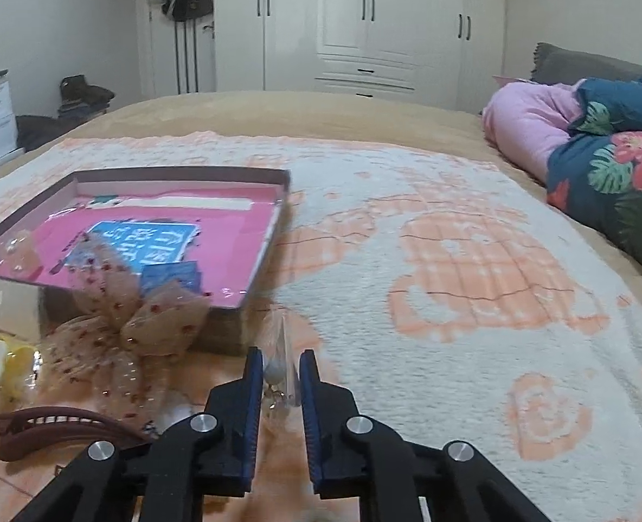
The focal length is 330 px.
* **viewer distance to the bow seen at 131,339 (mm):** 144
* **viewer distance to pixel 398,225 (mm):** 336
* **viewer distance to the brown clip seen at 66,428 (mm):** 107
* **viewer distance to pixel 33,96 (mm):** 1374
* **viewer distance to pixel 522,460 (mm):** 132
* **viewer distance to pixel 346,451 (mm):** 70
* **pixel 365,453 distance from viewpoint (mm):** 68
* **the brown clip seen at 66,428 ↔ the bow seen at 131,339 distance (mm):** 59
